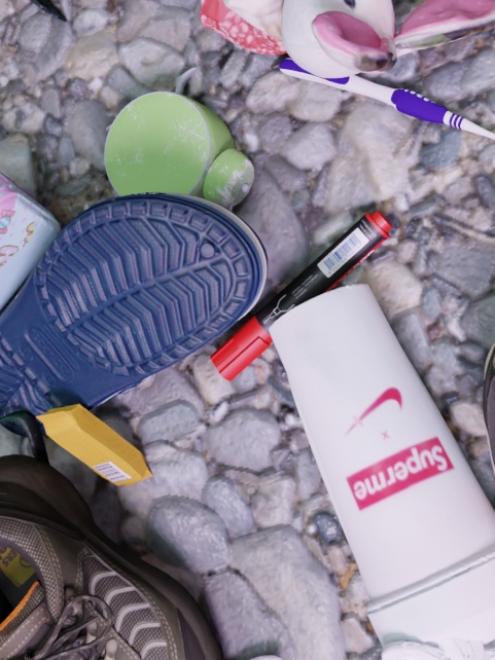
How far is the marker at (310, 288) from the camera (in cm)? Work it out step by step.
Edges: (216, 370), (388, 216)
Actual size across the line of sight: about 14.7 cm
Size in the image = sqrt((388 - 216)^2 + (370 - 216)^2) = 231 px
Focal length: about 940 px
Distance = focal length * actual size / size in the image = 940 * 14.7 / 231 = 59.8 cm
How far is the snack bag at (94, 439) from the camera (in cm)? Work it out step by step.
Edges: (49, 410), (143, 480)
Actual size across the line of sight: about 7.6 cm
Size in the image = sqrt((143 - 49)^2 + (480 - 410)^2) = 117 px
Distance = focal length * actual size / size in the image = 940 * 7.6 / 117 = 61.1 cm
